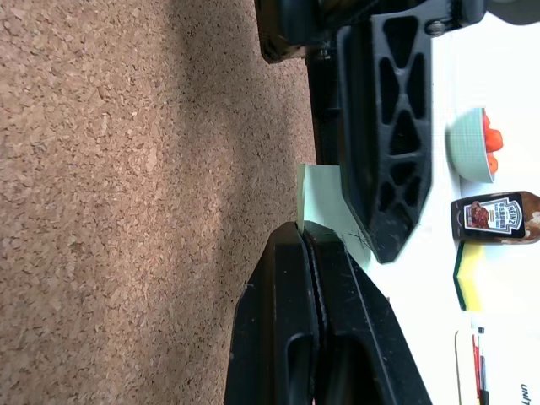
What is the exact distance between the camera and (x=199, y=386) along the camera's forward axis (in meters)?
0.112

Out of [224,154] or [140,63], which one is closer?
[140,63]

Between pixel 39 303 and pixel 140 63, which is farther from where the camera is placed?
pixel 140 63

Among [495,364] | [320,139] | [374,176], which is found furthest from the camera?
[495,364]

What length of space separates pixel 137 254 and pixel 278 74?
0.116 meters

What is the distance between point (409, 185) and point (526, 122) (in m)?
0.597

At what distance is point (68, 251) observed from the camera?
86mm

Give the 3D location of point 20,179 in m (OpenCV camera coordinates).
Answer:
(-0.060, -0.005, 0.080)

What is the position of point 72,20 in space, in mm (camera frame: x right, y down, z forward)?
(-56, -52, 94)

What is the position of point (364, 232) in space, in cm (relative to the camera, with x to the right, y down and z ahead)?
(3.5, 1.1, 11.8)

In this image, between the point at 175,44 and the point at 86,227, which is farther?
the point at 175,44

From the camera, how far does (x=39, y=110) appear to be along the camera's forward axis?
0.278 feet

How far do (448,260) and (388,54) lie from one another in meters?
0.460

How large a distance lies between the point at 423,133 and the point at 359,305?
60 millimetres

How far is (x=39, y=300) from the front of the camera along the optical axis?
80 mm

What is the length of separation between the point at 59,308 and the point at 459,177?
2.139ft

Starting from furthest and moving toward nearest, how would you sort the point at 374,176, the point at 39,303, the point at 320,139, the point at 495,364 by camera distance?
1. the point at 495,364
2. the point at 320,139
3. the point at 374,176
4. the point at 39,303

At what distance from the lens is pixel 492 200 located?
0.486m

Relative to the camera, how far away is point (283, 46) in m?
0.111

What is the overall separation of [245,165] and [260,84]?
0.043 metres

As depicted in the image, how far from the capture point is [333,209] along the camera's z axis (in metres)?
0.115

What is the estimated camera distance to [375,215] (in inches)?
4.38

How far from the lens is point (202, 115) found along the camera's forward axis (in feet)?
0.419
